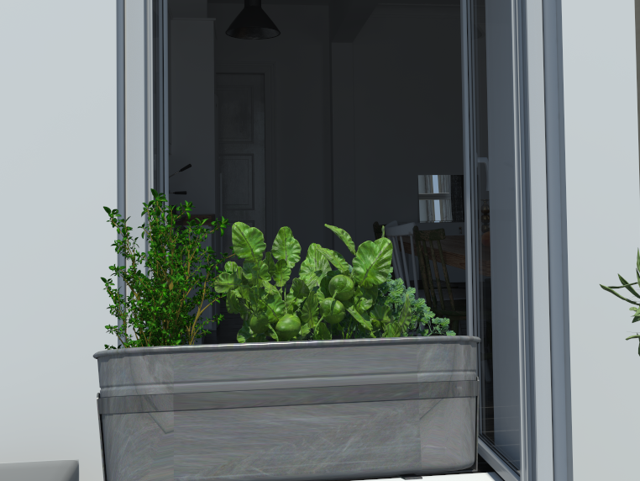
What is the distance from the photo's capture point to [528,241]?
2.23 meters

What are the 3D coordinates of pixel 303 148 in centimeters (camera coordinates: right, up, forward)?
(-18, 99, 793)

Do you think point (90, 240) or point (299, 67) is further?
point (299, 67)

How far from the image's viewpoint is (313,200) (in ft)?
26.2

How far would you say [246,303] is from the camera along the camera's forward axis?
982 millimetres

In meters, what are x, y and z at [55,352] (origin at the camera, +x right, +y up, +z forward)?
(-0.66, -0.28, 1.90)

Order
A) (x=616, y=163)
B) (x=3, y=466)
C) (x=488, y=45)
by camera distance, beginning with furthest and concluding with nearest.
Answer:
1. (x=488, y=45)
2. (x=616, y=163)
3. (x=3, y=466)

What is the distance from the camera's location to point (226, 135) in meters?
7.88

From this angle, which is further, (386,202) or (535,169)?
(386,202)

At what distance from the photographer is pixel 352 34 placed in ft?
24.3

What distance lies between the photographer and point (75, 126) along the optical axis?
188cm

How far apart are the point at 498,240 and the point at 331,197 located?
5032 mm

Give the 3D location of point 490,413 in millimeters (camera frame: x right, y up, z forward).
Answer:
(2455, -2476, 10885)

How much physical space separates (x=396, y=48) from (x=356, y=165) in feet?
4.49

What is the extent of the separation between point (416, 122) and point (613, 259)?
6.16 meters

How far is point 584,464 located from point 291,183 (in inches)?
239

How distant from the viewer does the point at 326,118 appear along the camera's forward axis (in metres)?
7.94

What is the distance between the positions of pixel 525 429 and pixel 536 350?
257mm

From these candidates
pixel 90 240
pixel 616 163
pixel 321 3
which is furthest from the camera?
pixel 321 3

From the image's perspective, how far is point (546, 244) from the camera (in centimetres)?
216

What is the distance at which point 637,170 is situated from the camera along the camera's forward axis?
6.75 ft

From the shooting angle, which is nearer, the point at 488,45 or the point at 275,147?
the point at 275,147

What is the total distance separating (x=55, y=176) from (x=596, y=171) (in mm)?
1451
